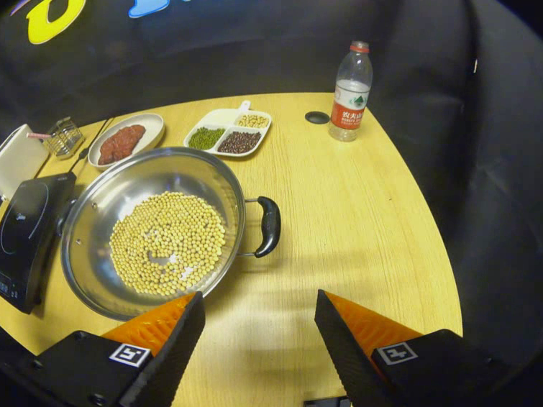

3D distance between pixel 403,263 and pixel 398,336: 21.8 cm
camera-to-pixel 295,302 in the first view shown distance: 24.5 cm
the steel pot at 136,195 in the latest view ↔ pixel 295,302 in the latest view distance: 30.0 cm
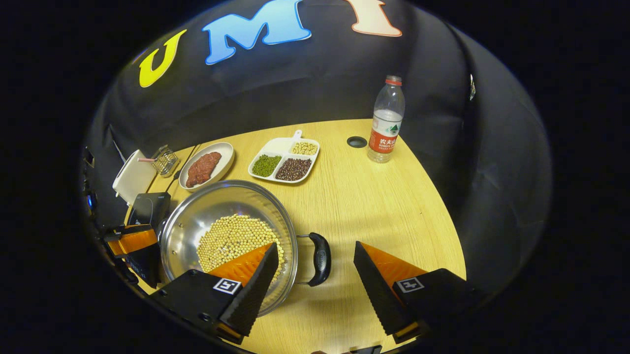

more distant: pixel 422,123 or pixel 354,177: pixel 422,123
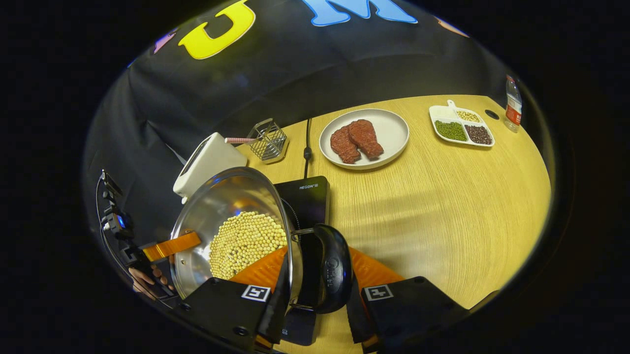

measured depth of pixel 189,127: 46.2 cm
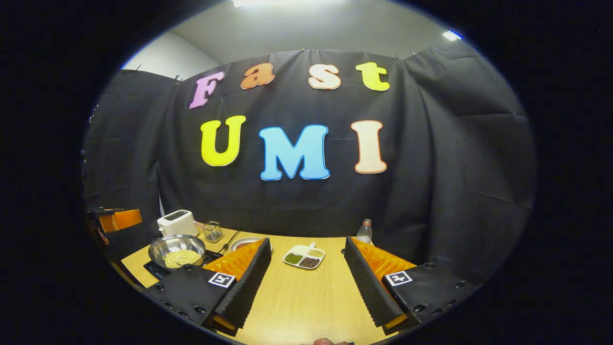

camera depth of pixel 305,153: 72.5 cm
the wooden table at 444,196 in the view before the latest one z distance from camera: 19.1 cm
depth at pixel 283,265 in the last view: 51.2 cm
